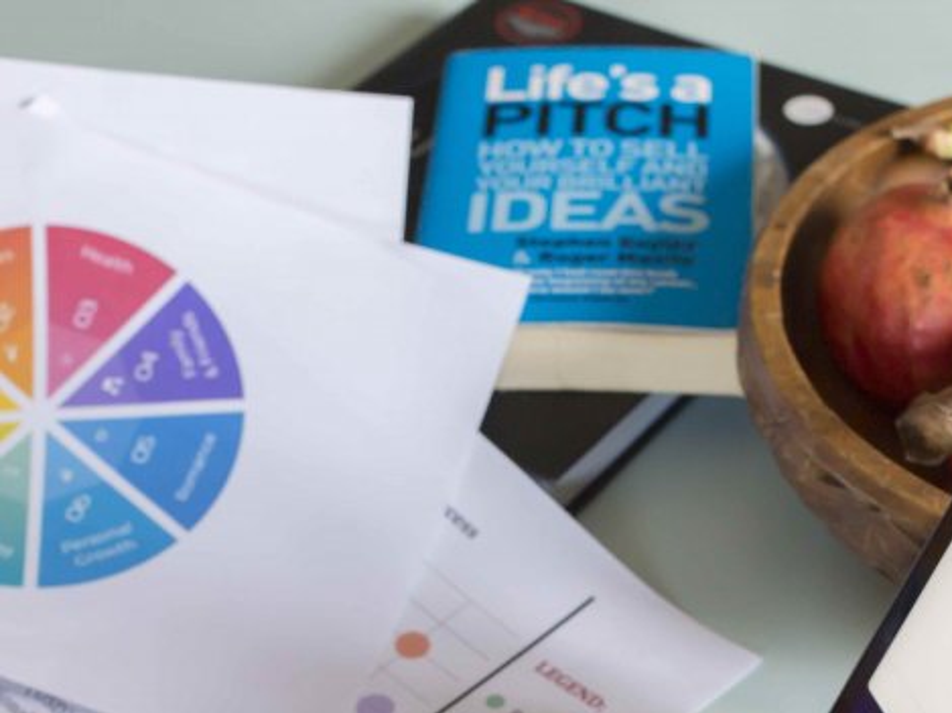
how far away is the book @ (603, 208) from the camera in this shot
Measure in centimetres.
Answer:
Roughly 116.3 cm.
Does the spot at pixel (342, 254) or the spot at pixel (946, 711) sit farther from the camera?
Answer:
The spot at pixel (342, 254) is farther.
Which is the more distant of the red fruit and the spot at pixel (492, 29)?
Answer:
The spot at pixel (492, 29) is the farther one.
